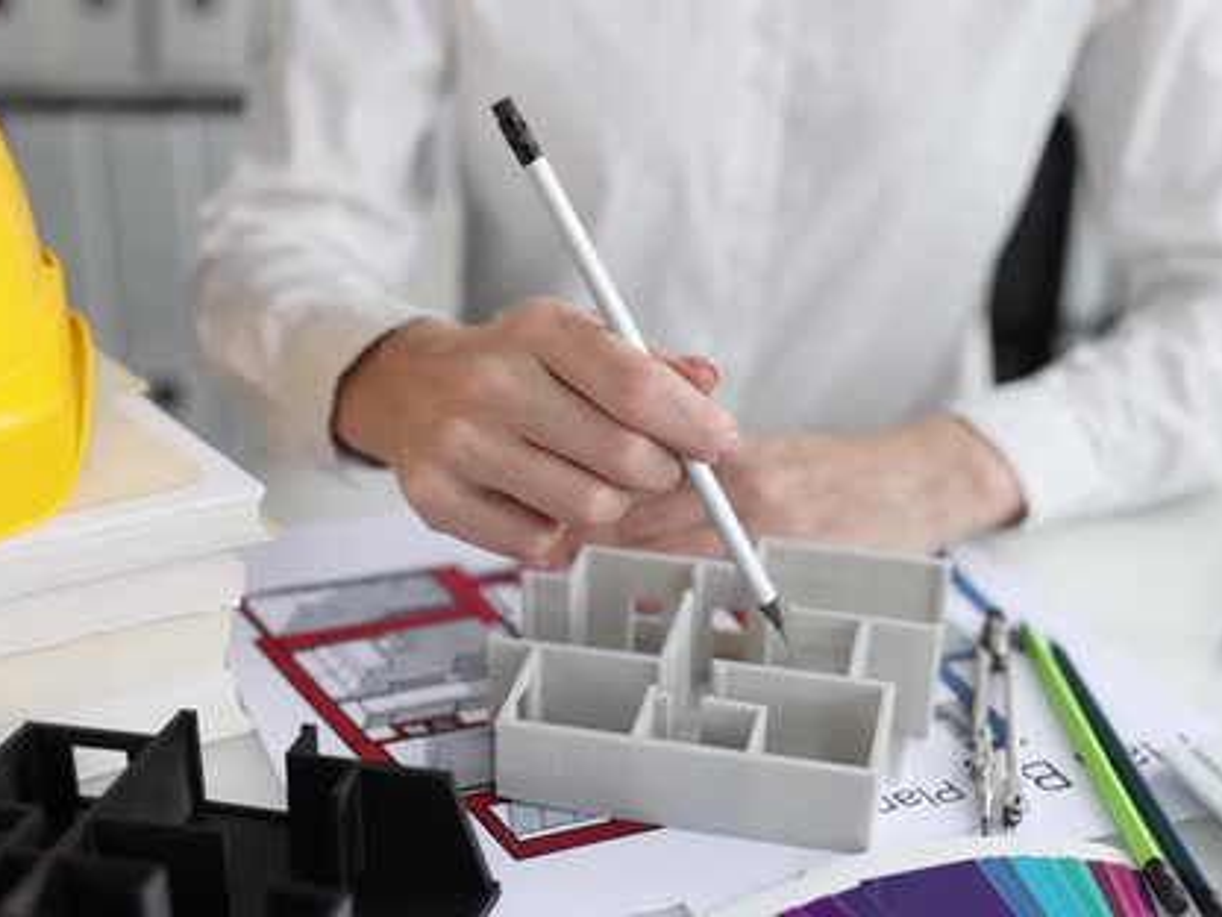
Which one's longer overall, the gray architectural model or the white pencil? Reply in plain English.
I'd go with the white pencil.

